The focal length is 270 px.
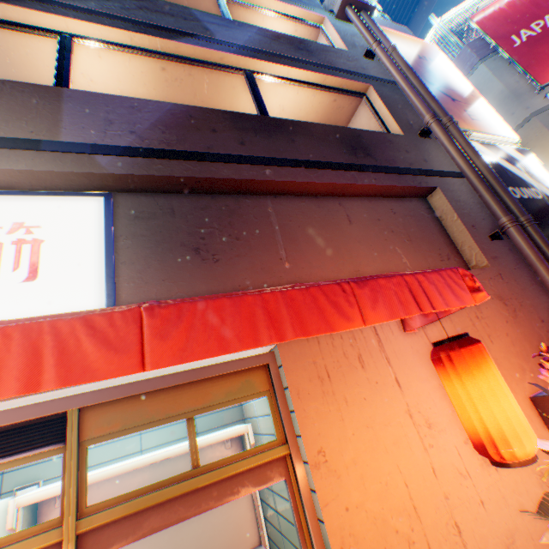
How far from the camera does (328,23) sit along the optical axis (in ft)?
23.5

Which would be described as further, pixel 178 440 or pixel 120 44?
pixel 120 44

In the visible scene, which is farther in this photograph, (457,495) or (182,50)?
(182,50)

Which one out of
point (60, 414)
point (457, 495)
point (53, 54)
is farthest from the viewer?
point (53, 54)

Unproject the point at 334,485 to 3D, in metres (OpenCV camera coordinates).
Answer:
(0.48, 1.68, 2.18)

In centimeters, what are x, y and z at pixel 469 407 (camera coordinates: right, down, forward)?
(158, 108, 223)

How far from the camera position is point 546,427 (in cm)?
309

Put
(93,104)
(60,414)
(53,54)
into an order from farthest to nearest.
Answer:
(53,54), (93,104), (60,414)

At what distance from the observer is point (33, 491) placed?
2.73m

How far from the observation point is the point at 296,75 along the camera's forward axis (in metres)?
5.46

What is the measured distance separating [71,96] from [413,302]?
4.33 metres

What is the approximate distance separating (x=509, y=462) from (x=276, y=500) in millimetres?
2264

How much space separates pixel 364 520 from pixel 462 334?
5.61 feet

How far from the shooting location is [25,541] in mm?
1665

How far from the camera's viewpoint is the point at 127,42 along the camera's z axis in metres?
4.34

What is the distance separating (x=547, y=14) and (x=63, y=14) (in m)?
14.3

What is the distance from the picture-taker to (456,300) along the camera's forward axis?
2.18 m

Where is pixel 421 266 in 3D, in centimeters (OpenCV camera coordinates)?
(224, -12, 418)

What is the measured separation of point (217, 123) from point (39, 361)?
3643 mm

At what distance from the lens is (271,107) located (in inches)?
233

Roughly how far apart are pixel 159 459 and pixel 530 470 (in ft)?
12.6

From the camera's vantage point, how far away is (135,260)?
2846mm

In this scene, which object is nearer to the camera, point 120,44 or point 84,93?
point 84,93
